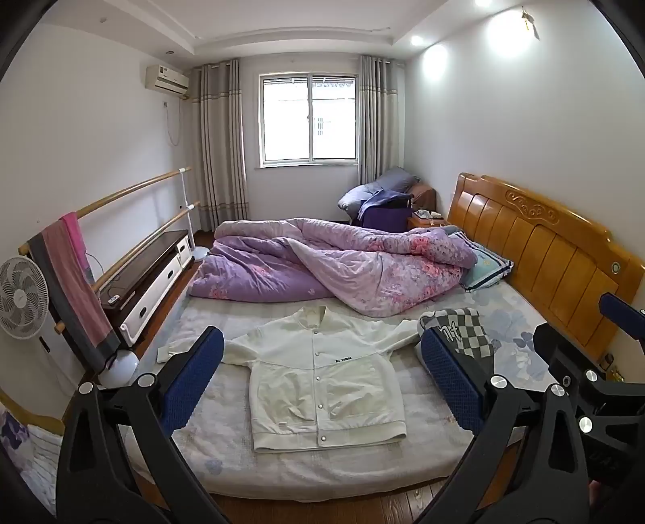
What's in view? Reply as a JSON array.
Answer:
["bed", "wooden headboard", "quilt", "jacket", "pillows", "fan", "window", "curtains", "air conditioner", "drawer cabinet", "wooden rails", "hanging towels", "robot grippers"]
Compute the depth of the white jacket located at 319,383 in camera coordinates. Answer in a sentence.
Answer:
The distance from the camera to the white jacket located at 319,383 is 81 cm.
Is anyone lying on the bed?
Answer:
No, nobody is.
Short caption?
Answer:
Robot grippers over a bed with a jacket laid out
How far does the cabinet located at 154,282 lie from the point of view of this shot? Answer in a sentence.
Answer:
The cabinet located at 154,282 has a depth from the camera of 177 cm.
